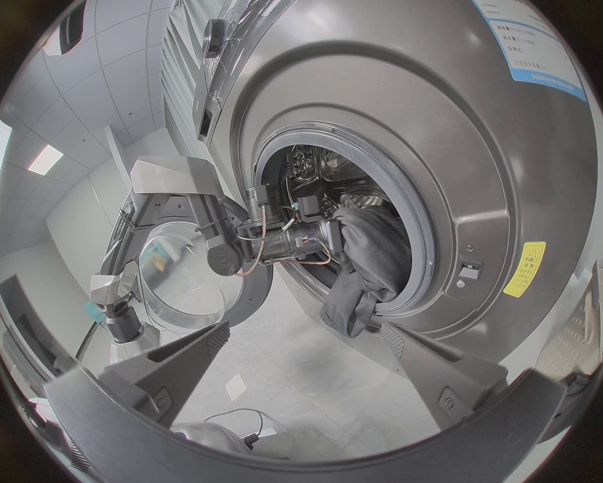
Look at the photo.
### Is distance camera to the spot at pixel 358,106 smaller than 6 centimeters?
no

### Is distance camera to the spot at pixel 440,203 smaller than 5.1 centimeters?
no

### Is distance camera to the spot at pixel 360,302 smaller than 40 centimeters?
yes

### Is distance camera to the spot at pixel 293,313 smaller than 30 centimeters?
no

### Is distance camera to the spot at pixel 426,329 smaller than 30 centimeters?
yes

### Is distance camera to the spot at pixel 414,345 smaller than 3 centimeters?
no

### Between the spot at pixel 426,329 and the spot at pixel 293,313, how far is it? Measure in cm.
64.1 centimeters

